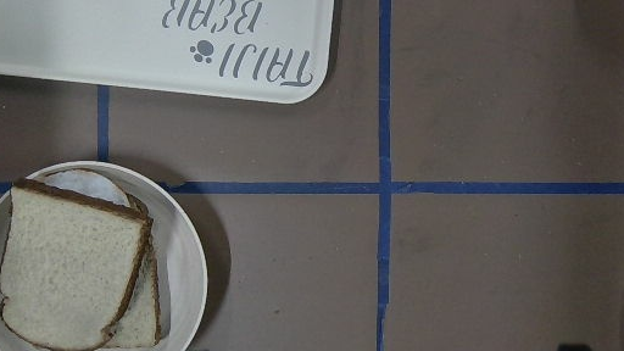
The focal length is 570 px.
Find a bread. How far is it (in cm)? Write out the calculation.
Position in the image: (74, 246)
Opposite edges: (4, 254), (133, 289)
Size in pixels = sqrt((133 - 4)^2 + (289 - 254)^2) = 134 px
True size ≈ 10.7 cm
Depth = focal length * true size / size in pixels = 570 * 10.7 / 134 = 45.5 cm
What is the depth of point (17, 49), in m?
0.48
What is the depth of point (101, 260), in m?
0.46
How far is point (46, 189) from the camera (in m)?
0.44
